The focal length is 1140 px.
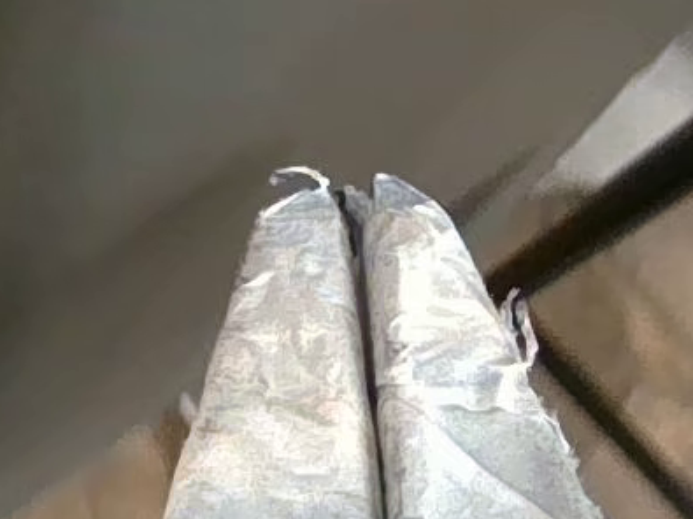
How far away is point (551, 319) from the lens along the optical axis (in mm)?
1174

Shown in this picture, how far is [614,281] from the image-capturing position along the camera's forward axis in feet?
4.08

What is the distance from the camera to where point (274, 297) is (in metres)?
0.11

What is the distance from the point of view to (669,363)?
1220mm
